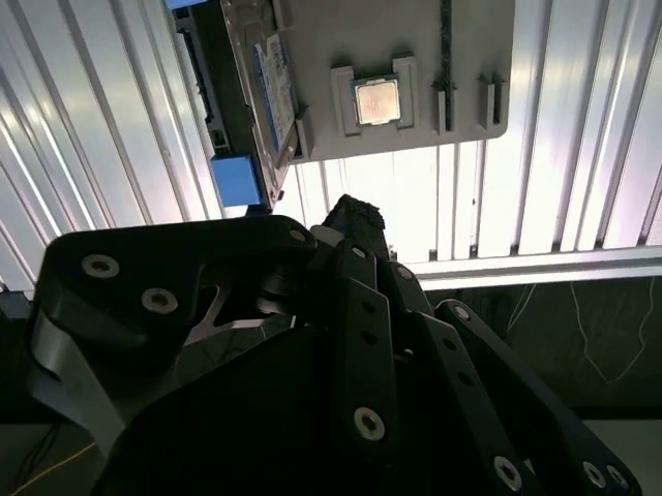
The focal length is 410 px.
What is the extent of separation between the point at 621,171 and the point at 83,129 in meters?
0.479

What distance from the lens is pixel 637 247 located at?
39.6 centimetres

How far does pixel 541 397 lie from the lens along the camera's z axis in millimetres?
97

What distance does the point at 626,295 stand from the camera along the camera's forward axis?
1.429 metres

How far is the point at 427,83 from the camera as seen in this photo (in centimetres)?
31.9

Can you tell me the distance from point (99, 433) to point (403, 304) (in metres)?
0.077

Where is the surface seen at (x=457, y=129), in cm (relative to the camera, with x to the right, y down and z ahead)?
(10.6, -9.5, 33.8)

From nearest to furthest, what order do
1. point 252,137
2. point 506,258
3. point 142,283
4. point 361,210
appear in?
point 142,283
point 361,210
point 252,137
point 506,258

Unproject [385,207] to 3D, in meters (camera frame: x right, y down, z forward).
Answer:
(0.053, -0.036, 0.389)

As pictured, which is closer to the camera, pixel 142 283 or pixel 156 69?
pixel 142 283

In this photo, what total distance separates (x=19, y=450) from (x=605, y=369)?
2.433 m

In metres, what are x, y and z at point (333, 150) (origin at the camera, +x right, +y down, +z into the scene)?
(0.003, -0.081, 0.352)

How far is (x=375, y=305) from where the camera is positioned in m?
0.099

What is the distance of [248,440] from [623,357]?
1959 mm

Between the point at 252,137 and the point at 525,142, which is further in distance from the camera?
the point at 525,142

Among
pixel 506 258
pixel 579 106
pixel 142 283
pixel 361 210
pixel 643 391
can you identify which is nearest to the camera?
pixel 142 283

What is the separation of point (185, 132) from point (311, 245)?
291 millimetres

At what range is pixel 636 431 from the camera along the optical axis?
5.580 ft

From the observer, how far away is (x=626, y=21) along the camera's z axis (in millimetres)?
298

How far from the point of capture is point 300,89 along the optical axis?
32.6 cm

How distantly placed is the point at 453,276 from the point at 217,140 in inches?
12.00

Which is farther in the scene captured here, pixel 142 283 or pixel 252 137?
pixel 252 137

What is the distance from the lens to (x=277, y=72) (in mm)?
265
